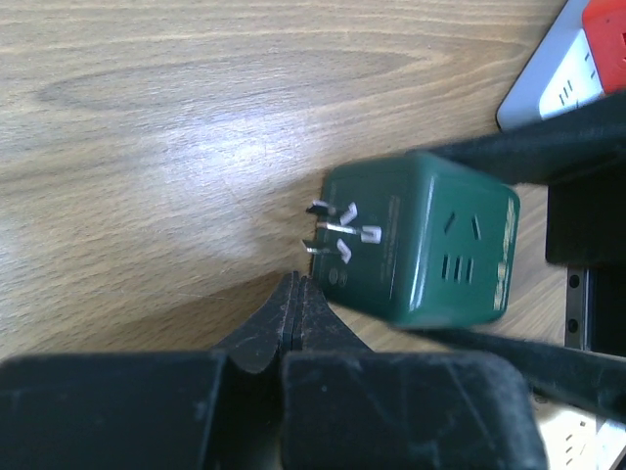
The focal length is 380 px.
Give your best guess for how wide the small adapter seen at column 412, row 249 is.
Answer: ~0.075m
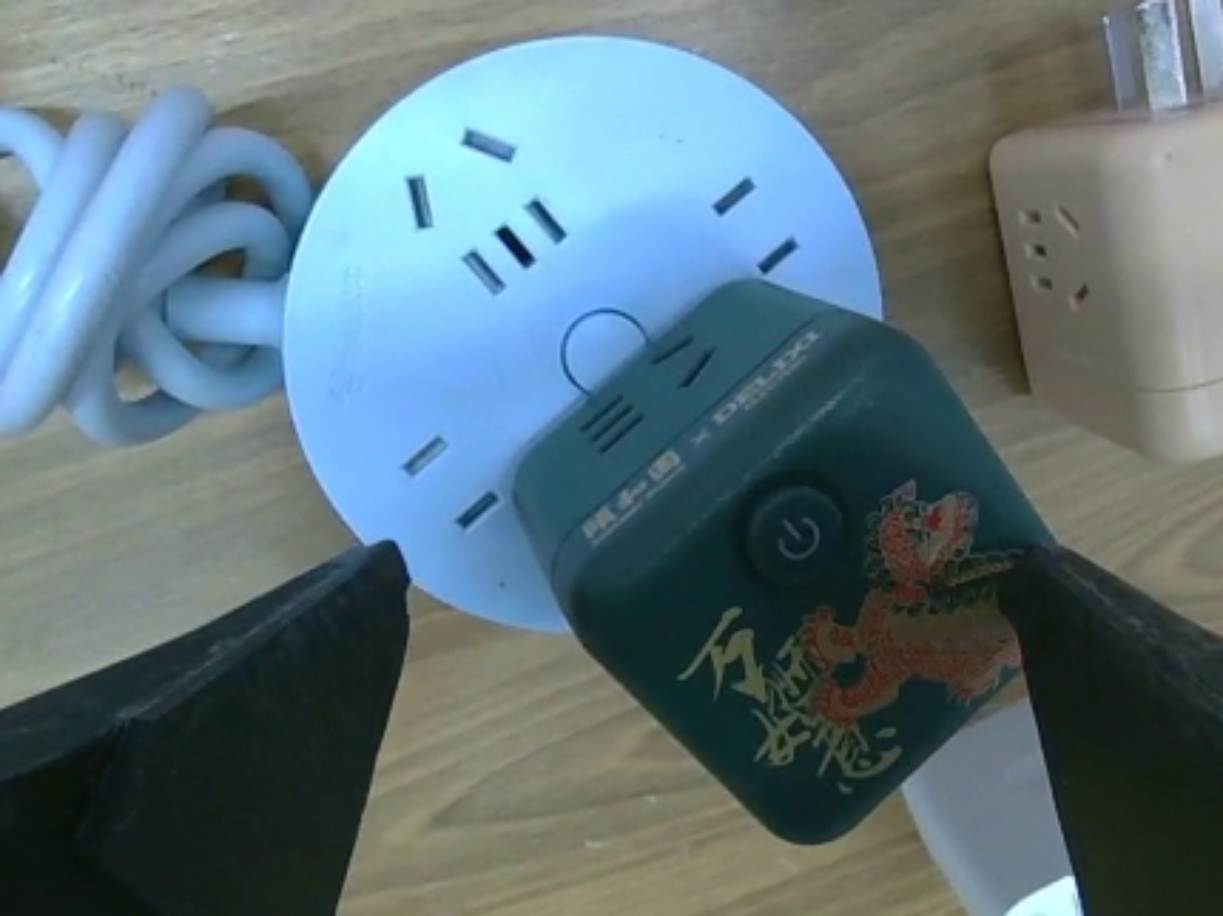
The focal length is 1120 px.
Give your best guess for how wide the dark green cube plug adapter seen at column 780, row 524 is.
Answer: ~0.075m
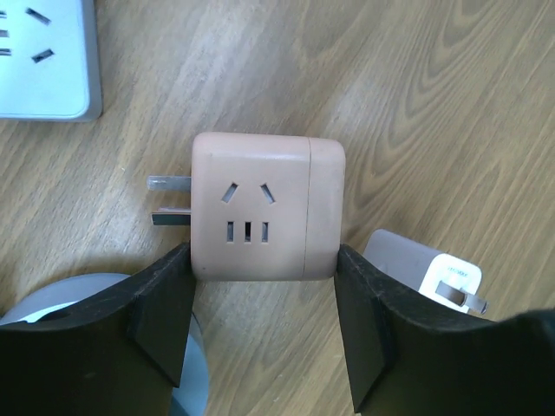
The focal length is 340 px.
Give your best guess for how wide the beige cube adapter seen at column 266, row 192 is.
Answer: ~0.056m
